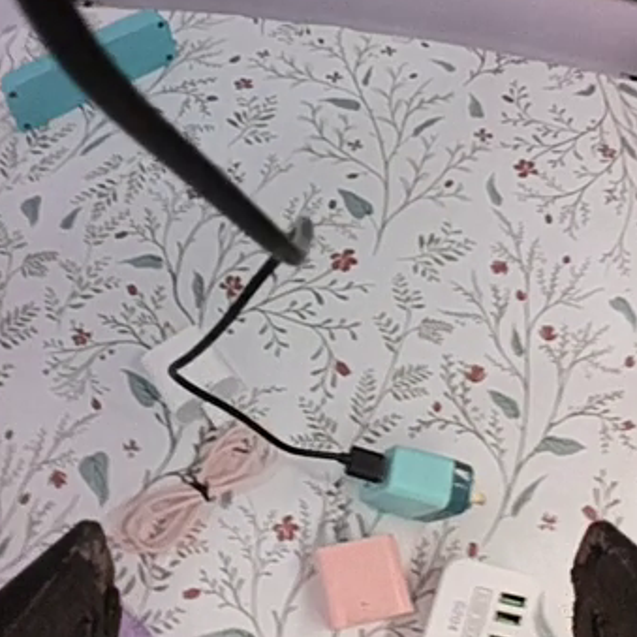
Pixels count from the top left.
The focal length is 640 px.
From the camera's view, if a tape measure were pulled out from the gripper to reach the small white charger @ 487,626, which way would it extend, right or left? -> right
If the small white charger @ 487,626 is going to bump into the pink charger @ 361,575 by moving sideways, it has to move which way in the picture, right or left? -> left
